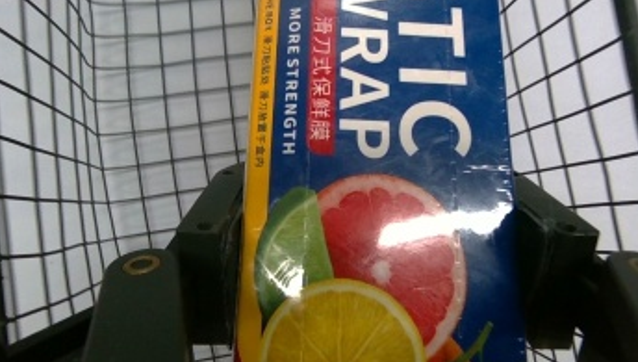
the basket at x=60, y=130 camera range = 6.3 inches
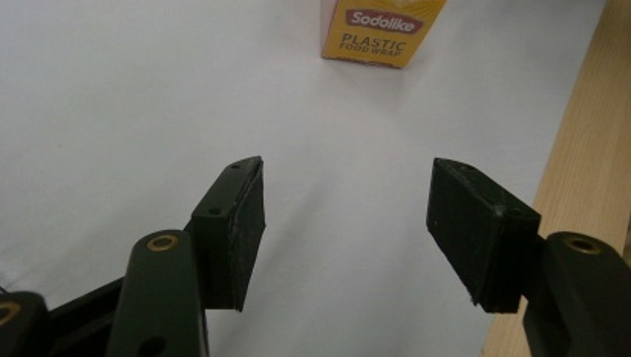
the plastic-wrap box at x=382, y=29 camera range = 6.9 inches
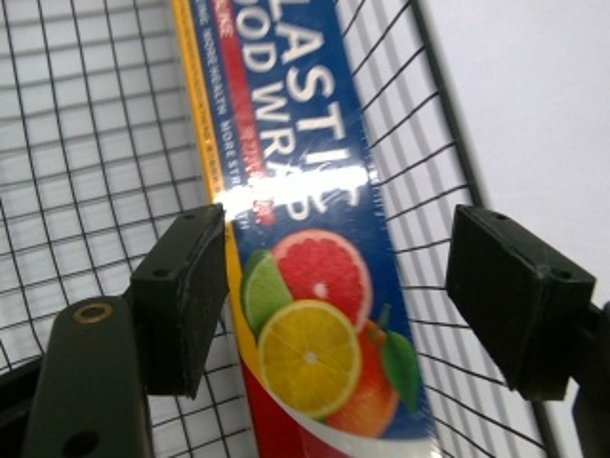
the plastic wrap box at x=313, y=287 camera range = 4.6 inches
